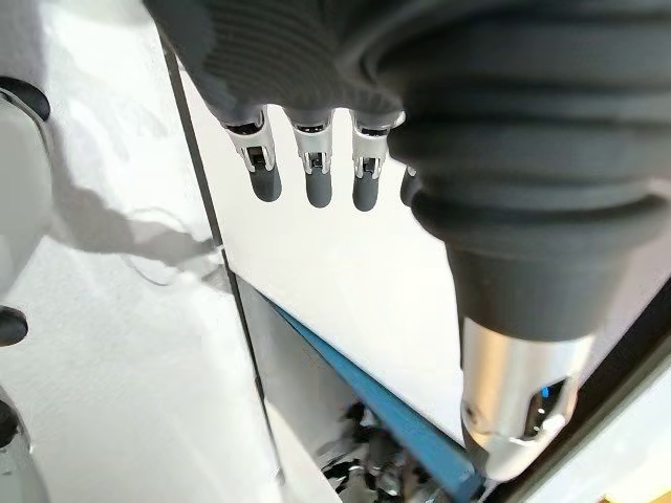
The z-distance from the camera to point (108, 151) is 22.2 in.
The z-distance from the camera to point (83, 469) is 29.6 in.
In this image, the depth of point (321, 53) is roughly 2.6 in.
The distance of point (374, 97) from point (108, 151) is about 25.7 in.
